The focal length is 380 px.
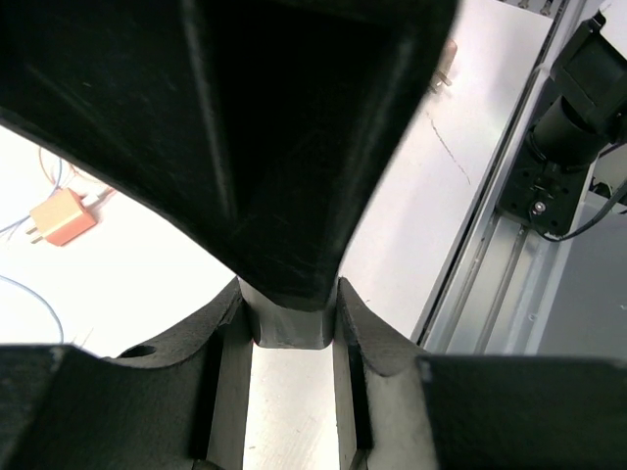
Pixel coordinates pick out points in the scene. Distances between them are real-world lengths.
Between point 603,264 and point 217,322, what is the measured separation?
39.9 centimetres

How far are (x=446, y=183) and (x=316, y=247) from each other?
1.162 feet

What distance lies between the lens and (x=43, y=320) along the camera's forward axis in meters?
0.354

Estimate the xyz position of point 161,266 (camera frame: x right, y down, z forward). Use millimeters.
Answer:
(-146, 28, 371)

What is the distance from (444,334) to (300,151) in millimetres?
320

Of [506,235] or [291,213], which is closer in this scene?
[291,213]

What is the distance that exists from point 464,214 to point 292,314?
328mm

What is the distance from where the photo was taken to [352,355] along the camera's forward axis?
0.034 m

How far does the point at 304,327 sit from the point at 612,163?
1.504 feet

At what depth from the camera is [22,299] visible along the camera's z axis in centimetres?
36.2

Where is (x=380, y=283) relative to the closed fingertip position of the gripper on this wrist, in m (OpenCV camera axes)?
(0.070, 0.025, 0.211)

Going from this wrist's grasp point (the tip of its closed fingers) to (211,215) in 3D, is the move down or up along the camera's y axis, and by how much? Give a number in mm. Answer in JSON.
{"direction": "up", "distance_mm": 22}

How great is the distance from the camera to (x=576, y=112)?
34.1 cm

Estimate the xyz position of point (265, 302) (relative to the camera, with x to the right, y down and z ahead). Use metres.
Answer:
(-0.013, 0.018, 0.108)

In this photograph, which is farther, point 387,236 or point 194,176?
point 387,236

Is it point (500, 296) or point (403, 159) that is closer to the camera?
point (500, 296)

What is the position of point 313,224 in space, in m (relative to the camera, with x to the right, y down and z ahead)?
(0.000, -0.002, 0.073)

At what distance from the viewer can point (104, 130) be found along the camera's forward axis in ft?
0.205

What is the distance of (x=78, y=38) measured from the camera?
0.051m

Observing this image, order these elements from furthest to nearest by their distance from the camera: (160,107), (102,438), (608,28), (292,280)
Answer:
1. (608,28)
2. (292,280)
3. (160,107)
4. (102,438)

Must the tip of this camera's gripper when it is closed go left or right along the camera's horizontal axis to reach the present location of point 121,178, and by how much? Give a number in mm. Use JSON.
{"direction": "left", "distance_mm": 27}

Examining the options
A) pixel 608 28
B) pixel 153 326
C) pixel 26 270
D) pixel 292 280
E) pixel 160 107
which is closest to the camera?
pixel 160 107

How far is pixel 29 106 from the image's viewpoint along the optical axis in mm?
55

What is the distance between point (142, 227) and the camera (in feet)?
1.267

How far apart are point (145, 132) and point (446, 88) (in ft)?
1.486

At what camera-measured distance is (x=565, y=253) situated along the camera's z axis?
36.4cm

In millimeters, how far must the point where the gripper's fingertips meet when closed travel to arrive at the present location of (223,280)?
230
